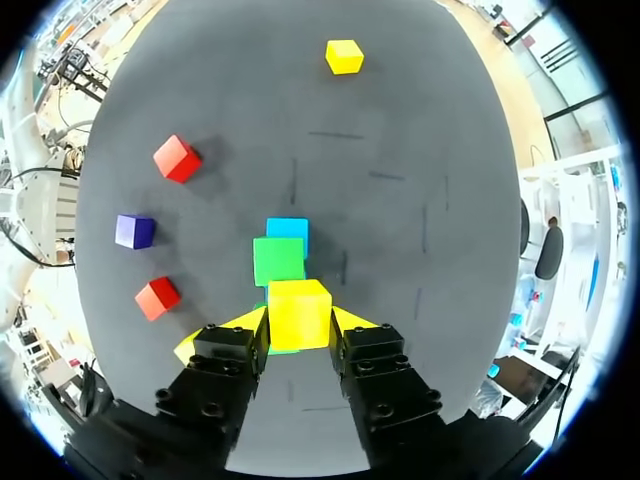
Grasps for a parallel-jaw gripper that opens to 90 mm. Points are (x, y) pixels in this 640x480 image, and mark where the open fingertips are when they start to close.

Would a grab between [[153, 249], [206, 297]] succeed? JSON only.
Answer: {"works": false, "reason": "misses"}

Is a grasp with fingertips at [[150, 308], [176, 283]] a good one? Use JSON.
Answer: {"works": true}

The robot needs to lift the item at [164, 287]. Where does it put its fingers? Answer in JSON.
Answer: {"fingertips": [[134, 290], [197, 300]]}

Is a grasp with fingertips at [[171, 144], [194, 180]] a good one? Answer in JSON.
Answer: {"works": true}

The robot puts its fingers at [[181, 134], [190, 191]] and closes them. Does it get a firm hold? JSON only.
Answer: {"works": true}

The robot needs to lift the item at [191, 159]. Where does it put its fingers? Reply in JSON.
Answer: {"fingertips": [[164, 180], [201, 142]]}

